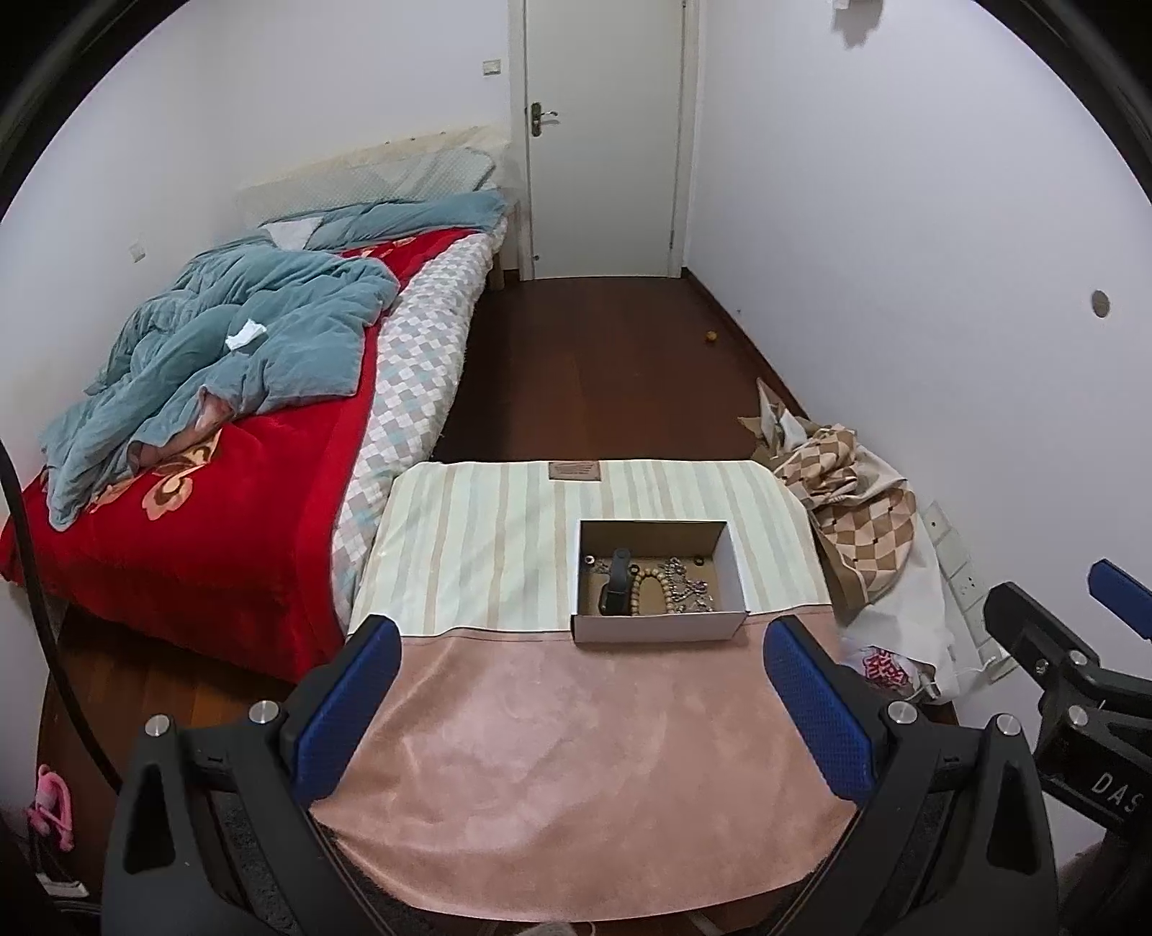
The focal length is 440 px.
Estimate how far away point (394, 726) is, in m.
0.388
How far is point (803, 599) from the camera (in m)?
0.500
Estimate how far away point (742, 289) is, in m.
1.715
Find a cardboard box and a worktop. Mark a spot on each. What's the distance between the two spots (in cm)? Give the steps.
Cardboard box: at (659, 623), depth ≈ 43.1 cm
Worktop: at (577, 757), depth ≈ 38.2 cm
Offset in the image plane ≈ 15.5 cm
Depth offset = 43.1 - 38.2 = 4.9 cm
Total distance = sqrt(offset in the image plane^2 + depth offset^2) = sqrt(15.5^2 + 4.9^2) = 16.3 cm
